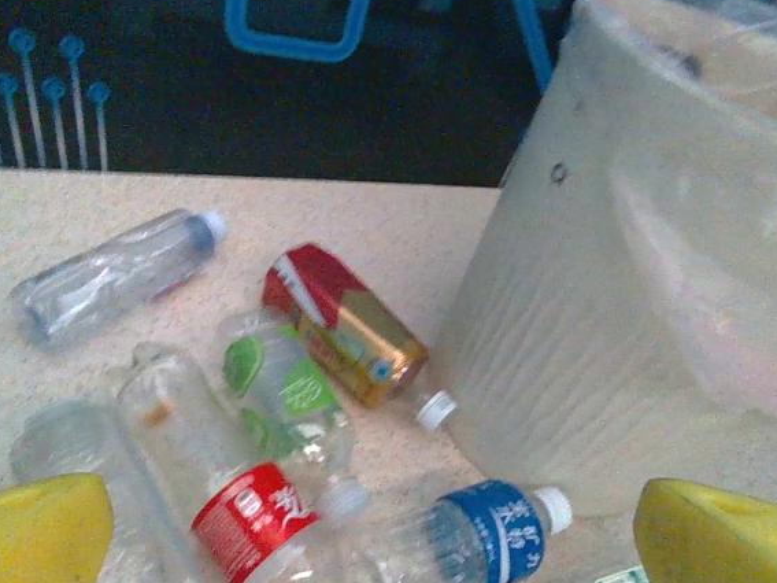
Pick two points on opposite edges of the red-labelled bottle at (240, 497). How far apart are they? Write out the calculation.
Real size ≈ 5.9 cm
Edges: (193, 533), (280, 468)
Apparent size = √((280 - 193)² + (533 - 468)²) = 109 px
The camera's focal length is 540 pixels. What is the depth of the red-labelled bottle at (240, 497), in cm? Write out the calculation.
Depth = focal length · real size / apparent size = 540 · 5.9 / 109 = 29.2 cm
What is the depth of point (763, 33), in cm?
37.4
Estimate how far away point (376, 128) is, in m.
0.615
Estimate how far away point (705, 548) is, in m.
0.075
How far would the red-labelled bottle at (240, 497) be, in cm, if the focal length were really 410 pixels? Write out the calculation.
Depth = focal length · real size / apparent size = 410 · 5.9 / 109 = 22.2 cm
